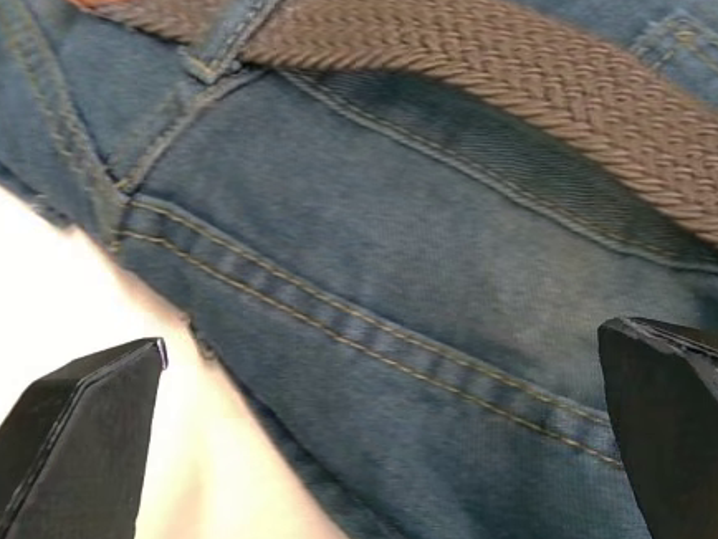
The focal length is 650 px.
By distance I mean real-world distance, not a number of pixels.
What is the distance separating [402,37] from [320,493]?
9.8cm

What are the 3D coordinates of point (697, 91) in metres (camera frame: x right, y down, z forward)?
(0.077, -0.040, 0.148)

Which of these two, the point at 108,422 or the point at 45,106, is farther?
the point at 45,106

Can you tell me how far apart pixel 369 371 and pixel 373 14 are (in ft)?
0.259

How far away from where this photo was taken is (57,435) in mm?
68

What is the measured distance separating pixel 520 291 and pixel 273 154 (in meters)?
0.064

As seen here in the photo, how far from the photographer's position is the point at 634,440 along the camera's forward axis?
0.294ft

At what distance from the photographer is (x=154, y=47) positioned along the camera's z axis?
0.161m

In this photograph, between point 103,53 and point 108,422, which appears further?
point 103,53

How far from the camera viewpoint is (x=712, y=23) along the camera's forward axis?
0.154 metres

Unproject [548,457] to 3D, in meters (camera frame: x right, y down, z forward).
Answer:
(0.035, 0.035, 0.119)

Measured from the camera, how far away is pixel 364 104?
149 mm

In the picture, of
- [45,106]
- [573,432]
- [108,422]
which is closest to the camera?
[108,422]

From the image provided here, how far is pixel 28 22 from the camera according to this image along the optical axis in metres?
0.173

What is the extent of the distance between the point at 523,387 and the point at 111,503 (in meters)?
0.076

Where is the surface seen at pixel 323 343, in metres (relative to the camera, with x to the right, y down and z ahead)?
(-0.007, 0.015, 0.133)

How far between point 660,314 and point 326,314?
66 millimetres

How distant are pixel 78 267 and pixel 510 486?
4.51 inches

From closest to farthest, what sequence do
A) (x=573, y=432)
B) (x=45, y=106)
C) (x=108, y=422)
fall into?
(x=108, y=422) < (x=573, y=432) < (x=45, y=106)

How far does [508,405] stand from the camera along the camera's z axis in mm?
124

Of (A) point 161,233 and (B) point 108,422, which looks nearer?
(B) point 108,422

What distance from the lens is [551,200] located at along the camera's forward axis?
13.6cm

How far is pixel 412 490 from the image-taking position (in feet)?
0.417
